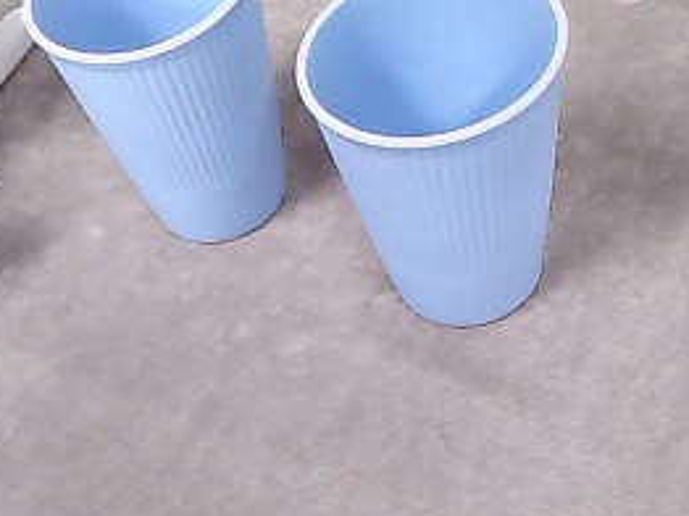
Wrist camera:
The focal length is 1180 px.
Can you measure pixel (330, 188) to pixel (80, 9) (cm)? Just the number.
Answer: 11.8
Can you measure pixel (319, 53) to pixel (456, 151) (cm)? Just the number.
Answer: 6.3
Can you measure pixel (579, 77) to pixel (251, 419) (cm)? Just the number.
Answer: 19.8
What's the camera's distance to pixel (319, 53) (cm)? Just the number.
Answer: 38.1
